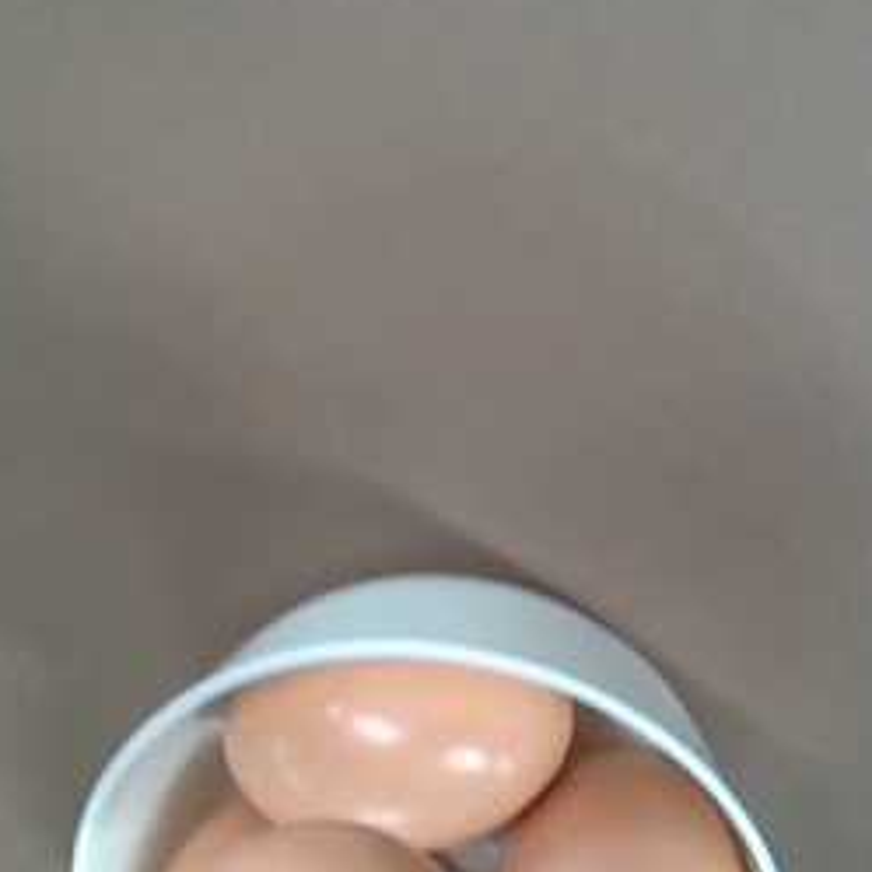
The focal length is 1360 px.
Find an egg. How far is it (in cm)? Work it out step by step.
Position in the image: (421, 751)
Edge pixels: (227, 713), (547, 777)
Span in pixels = √((547 − 227)² + (777 − 713)²) = 326 px
Actual span ≈ 5.4 cm
Depth = focal length × actual span / span in pixels = 1360 × 5.4 / 326 = 22.5 cm
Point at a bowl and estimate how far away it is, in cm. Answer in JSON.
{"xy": [166, 782], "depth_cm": 23.7}
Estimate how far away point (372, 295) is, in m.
0.222
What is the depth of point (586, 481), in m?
0.231
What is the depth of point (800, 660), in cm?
24.1
